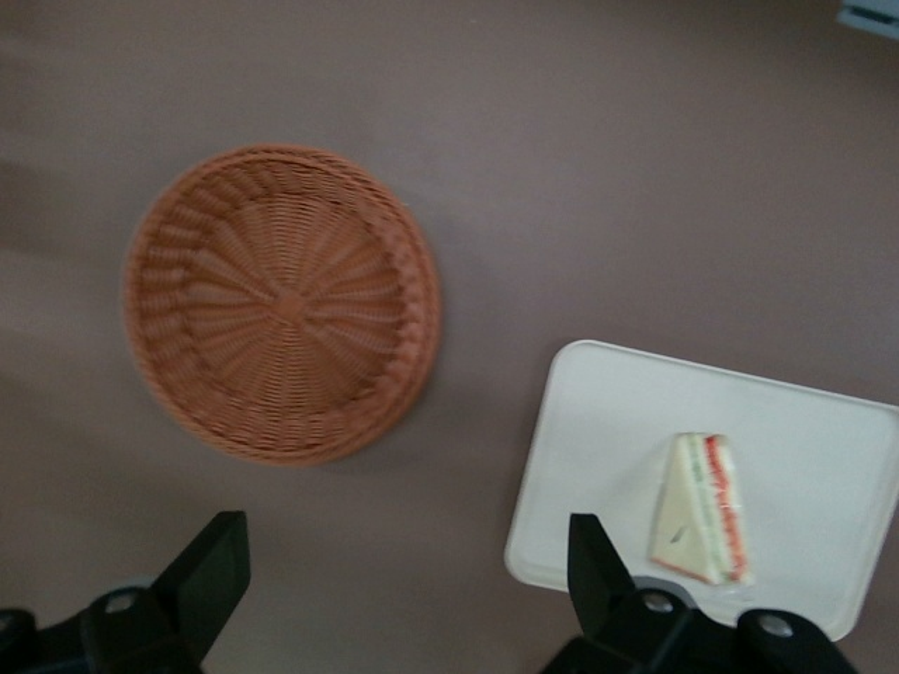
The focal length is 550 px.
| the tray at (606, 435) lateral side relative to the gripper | right |
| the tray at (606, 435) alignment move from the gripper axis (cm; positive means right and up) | (17.0, -10.6) |
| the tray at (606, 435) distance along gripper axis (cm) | 37.9 |
